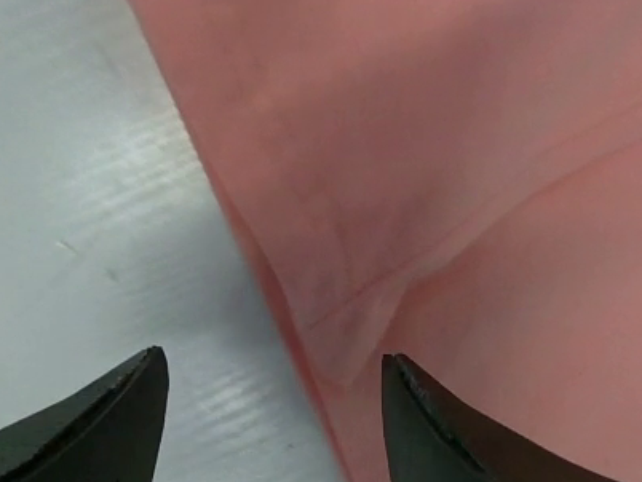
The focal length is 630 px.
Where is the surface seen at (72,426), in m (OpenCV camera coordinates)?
(-0.037, 0.028, 0.091)

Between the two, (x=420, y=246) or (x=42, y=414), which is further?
(x=420, y=246)

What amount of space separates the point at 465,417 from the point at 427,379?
23 mm

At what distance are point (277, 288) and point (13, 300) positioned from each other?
0.08 metres

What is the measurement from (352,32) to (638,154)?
0.09 meters

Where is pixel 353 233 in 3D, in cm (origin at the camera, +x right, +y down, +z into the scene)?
(1.0, -0.2, 19.0)

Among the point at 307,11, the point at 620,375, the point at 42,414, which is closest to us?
the point at 42,414

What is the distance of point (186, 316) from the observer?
0.630 ft

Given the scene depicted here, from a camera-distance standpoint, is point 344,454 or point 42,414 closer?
point 42,414

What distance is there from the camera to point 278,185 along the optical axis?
0.19 m

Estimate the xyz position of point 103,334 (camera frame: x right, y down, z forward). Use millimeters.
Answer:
(-68, 29, 191)

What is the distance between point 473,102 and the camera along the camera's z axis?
18.5 centimetres

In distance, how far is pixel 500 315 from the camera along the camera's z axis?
0.643 feet

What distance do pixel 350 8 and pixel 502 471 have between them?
14.1cm

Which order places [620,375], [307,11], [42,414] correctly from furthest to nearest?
[620,375] → [307,11] → [42,414]

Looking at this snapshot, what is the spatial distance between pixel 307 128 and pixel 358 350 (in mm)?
70

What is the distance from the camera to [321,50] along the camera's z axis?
0.18 metres

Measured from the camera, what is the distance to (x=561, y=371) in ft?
0.66

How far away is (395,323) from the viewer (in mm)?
195

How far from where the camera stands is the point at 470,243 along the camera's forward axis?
192mm

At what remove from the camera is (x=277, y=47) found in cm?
18.2

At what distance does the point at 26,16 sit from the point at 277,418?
0.462ft
